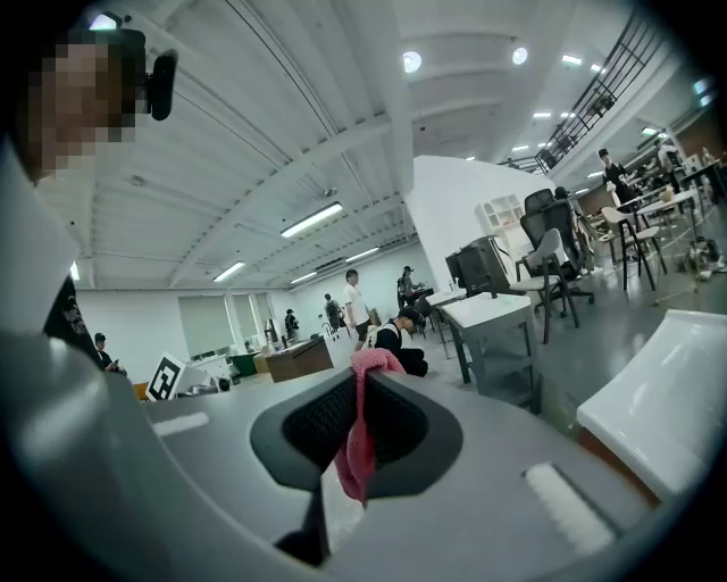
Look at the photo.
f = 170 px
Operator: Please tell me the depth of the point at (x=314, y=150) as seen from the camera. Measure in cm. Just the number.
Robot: 167.6
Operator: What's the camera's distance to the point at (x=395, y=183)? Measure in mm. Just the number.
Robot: 2769
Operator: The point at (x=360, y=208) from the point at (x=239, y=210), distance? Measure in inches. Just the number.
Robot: 84.0
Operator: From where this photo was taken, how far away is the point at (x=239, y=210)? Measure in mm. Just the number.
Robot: 2015
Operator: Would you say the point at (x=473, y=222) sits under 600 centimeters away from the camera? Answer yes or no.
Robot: yes
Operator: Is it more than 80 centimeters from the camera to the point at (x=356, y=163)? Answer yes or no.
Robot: yes
